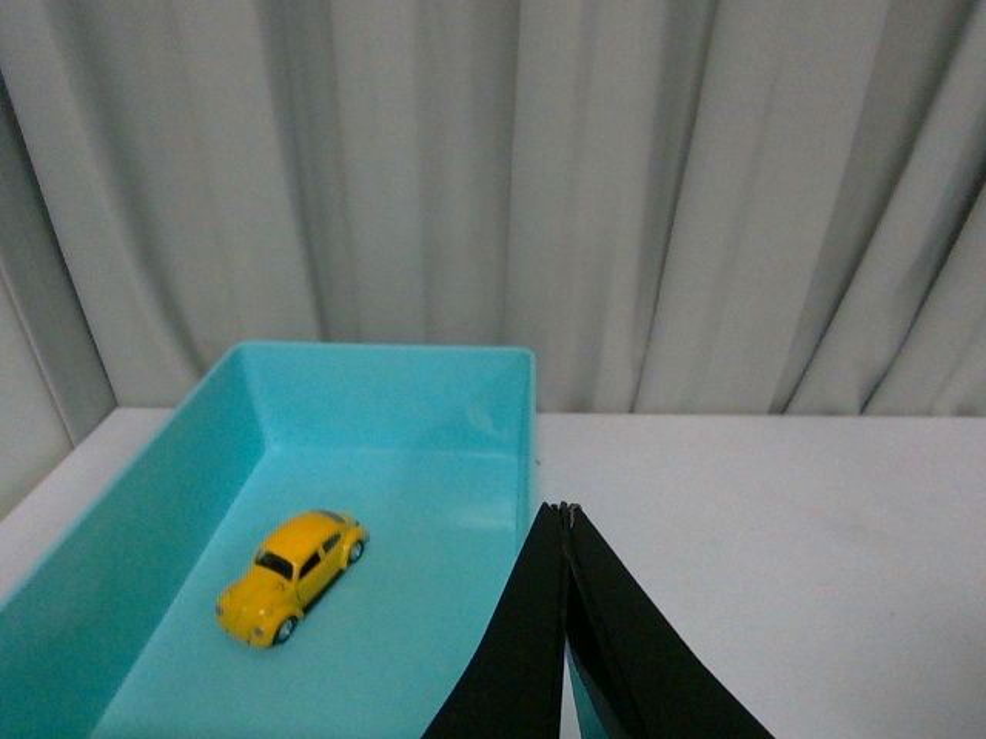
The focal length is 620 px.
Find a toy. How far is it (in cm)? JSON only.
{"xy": [299, 561], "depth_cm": 37.5}
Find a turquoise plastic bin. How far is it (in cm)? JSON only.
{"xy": [389, 454], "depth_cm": 52.9}
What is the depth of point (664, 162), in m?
0.465
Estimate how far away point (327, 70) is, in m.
0.434
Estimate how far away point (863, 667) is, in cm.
36.9
